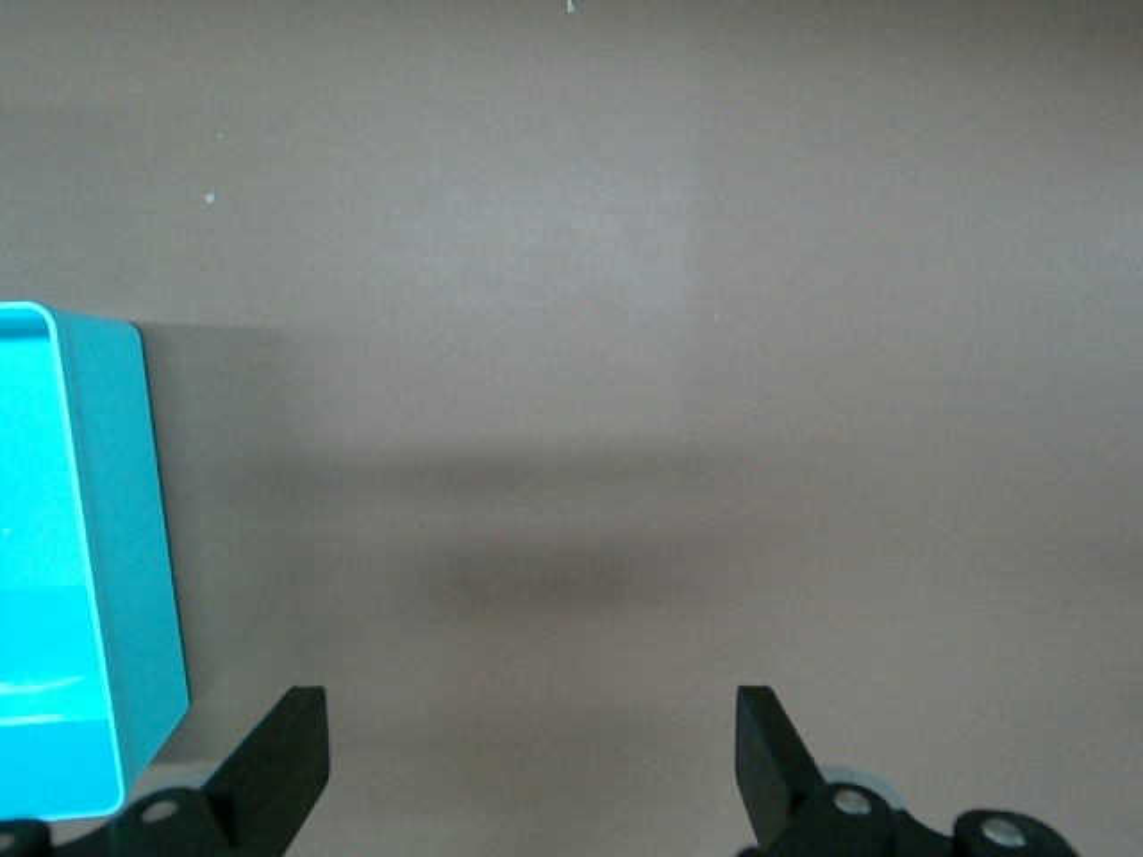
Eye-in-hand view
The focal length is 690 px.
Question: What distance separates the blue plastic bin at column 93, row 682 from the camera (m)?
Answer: Estimated at 0.518 m.

